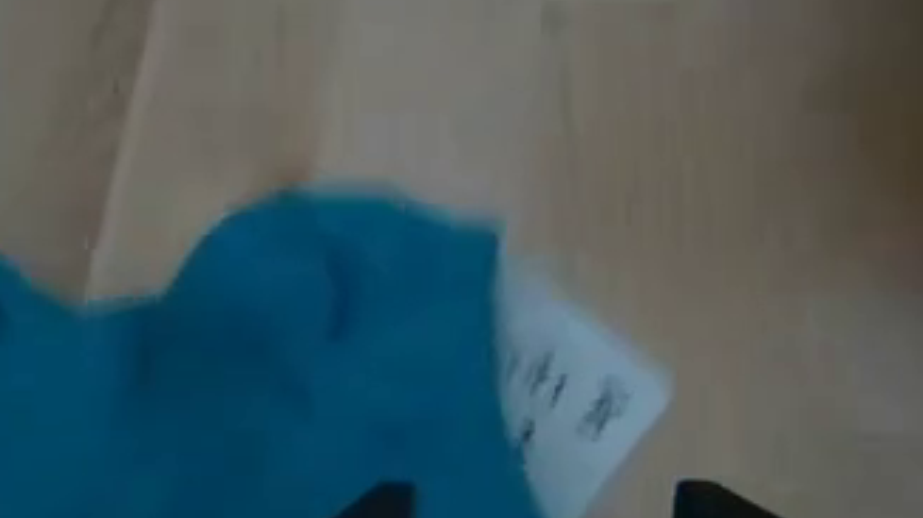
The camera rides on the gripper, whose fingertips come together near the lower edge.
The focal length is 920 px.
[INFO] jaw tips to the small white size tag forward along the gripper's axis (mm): 69
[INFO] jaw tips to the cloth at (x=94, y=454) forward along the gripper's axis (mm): 41
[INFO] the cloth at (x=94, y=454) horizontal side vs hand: left
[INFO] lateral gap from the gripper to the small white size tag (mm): right: 15
